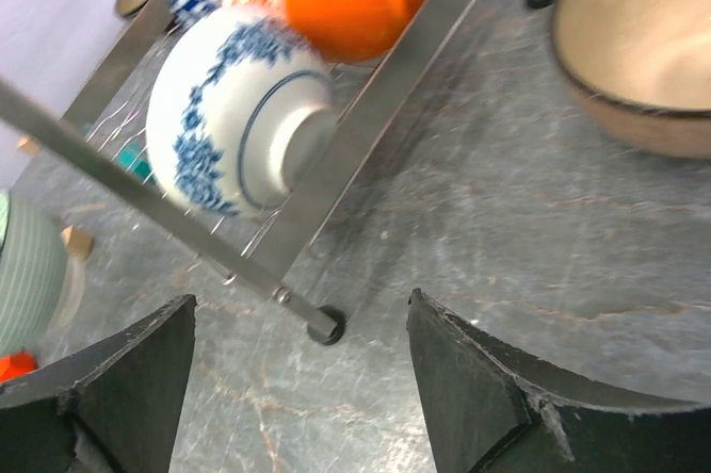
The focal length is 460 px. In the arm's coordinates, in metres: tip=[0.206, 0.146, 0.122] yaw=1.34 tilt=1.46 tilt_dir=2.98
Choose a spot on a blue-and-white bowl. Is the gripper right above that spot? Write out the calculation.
Blue-and-white bowl: at (240, 127)
Where the gripper would land: (422, 387)
Offset right in the image ~ -0.031 m
Offset up in the image ~ 0.093 m
Image right, in the arm's axes = (cos(yaw), sin(yaw)) = (cos(1.34), sin(1.34)) = (0.229, 0.973)
Image up, in the arm's axes = (-sin(yaw), cos(yaw)) = (-0.973, 0.229)
Move = offset right * image right + offset up * image up = -0.031 * (0.229, 0.973) + 0.093 * (-0.973, 0.229) = (-0.098, -0.009) m
Target = tip + move = (0.206, 0.146) + (-0.098, -0.009) = (0.108, 0.137) m
Length of the move = sqrt((-0.098)**2 + (-0.009)**2) = 0.098 m
Lined up (within 0.02 m)? 0.098 >= 0.02, so no
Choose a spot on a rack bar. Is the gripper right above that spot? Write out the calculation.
Rack bar: at (306, 212)
Where the gripper would land: (422, 387)
Offset right in the image ~ -0.030 m
Offset up in the image ~ 0.080 m
Image right, in the arm's axes = (cos(yaw), sin(yaw)) = (cos(1.34), sin(1.34)) = (0.229, 0.973)
Image up, in the arm's axes = (-sin(yaw), cos(yaw)) = (-0.973, 0.229)
Move = offset right * image right + offset up * image up = -0.030 * (0.229, 0.973) + 0.080 * (-0.973, 0.229) = (-0.085, -0.011) m
Target = tip + move = (0.206, 0.146) + (-0.085, -0.011) = (0.121, 0.135) m
Length of the move = sqrt((-0.085)**2 + (-0.011)**2) = 0.086 m
Lined up (within 0.02 m)? 0.086 >= 0.02, so no
